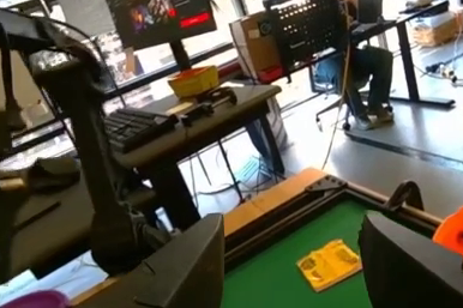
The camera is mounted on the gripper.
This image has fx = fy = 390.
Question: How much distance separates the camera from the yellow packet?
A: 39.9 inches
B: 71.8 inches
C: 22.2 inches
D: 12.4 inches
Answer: C

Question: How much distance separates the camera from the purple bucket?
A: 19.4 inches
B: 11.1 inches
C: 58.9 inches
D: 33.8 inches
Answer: A

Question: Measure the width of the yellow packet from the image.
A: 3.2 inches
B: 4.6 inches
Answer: A

